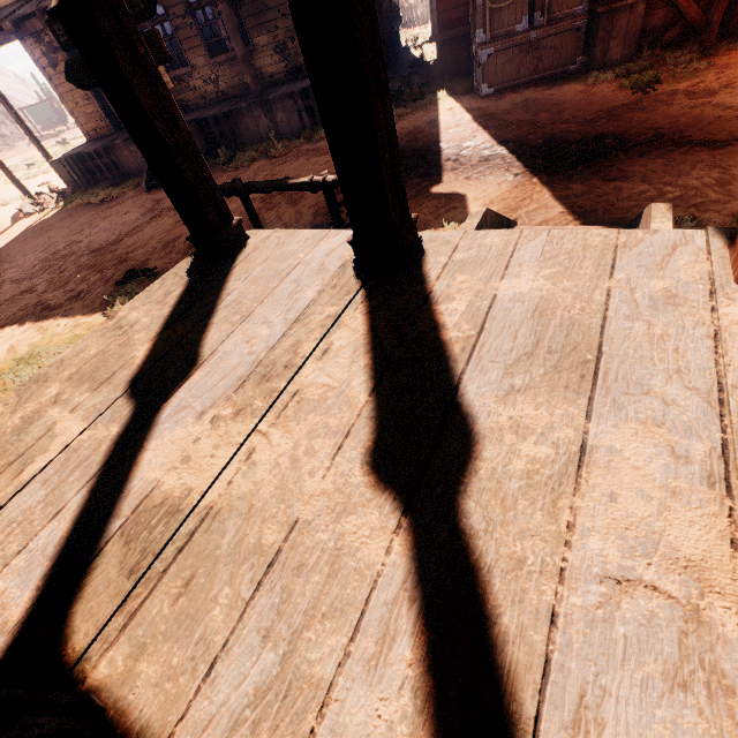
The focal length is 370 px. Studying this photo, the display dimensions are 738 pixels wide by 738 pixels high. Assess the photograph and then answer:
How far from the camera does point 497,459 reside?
4.41 feet

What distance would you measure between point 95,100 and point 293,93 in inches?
280

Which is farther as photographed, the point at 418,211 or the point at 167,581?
the point at 418,211

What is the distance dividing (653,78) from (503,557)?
8.78m

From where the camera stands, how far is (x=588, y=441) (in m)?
1.31

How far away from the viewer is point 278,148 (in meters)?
8.92

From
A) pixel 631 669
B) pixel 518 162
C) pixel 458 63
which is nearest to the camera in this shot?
pixel 631 669

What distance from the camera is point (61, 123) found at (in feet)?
120

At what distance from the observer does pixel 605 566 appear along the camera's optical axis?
1049 mm

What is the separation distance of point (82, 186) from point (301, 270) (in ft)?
43.8

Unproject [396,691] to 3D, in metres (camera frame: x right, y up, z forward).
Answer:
(0.07, -0.85, 0.97)

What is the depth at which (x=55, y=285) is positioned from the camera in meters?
6.60

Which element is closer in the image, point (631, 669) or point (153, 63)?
point (631, 669)

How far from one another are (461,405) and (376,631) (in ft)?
2.80

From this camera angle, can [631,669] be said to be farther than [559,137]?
No

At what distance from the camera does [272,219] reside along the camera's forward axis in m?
6.25

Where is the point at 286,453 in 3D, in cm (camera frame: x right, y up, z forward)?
(-36, -37, 161)

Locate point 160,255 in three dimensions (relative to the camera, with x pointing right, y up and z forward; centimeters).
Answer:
(-359, 196, 636)

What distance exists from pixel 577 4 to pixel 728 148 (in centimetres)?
529

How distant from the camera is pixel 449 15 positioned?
367 inches

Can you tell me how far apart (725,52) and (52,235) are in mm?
14409

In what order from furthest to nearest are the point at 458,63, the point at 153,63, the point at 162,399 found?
the point at 458,63 → the point at 153,63 → the point at 162,399

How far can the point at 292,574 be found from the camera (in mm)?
1239
